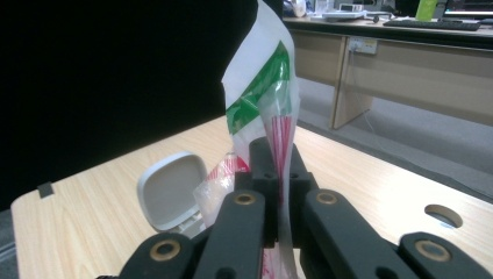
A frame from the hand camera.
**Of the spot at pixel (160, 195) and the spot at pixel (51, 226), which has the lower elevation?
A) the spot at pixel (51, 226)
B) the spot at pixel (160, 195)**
A)

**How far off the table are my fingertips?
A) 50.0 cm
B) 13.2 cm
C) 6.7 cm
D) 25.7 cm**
D)

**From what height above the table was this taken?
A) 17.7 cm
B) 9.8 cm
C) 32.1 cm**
C)

